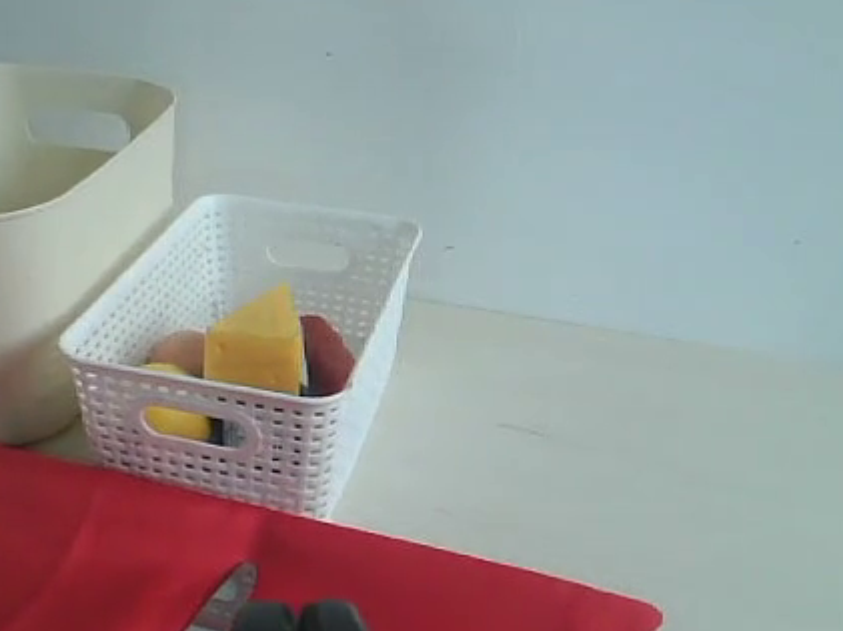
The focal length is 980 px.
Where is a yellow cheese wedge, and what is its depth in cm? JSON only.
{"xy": [257, 343], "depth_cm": 49.5}
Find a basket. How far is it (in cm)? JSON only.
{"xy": [235, 247], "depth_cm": 65.2}
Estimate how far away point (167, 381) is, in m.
0.46
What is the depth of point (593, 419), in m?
0.59
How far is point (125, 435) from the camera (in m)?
0.49
